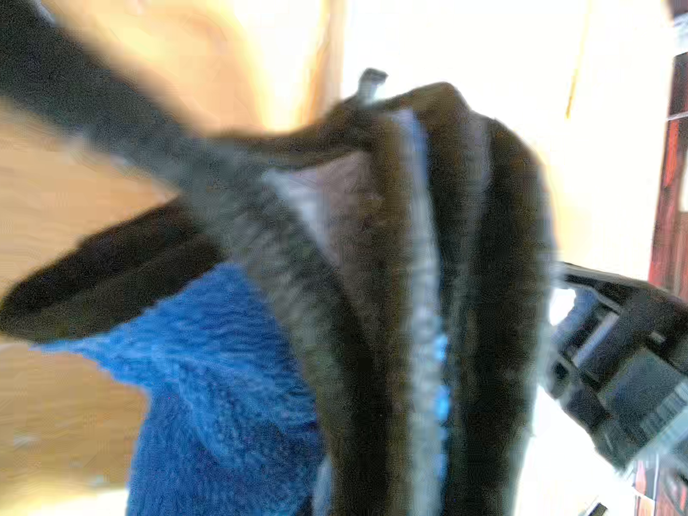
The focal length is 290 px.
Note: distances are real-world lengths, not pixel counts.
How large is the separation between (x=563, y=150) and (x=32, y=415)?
14.98 inches

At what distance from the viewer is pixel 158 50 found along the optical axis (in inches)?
3.49

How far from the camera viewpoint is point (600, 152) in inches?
12.94

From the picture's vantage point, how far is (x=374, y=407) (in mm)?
69

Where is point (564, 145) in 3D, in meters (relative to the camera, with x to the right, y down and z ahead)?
(0.219, -0.104, 0.272)

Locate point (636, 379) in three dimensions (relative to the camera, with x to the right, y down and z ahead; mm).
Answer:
(131, 51, 120)

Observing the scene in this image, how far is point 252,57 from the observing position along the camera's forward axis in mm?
103

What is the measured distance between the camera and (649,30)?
1.373 feet

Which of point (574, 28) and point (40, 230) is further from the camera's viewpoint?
point (574, 28)

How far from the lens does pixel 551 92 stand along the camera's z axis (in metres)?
0.248

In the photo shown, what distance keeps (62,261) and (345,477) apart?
0.295 feet

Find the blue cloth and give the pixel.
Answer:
(213, 380)

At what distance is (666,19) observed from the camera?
1.561 feet

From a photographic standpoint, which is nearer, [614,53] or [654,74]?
[614,53]

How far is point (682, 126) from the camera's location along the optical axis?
490 mm

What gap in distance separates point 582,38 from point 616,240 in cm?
27.2

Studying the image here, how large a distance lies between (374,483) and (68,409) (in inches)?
3.72

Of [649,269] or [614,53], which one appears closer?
[614,53]
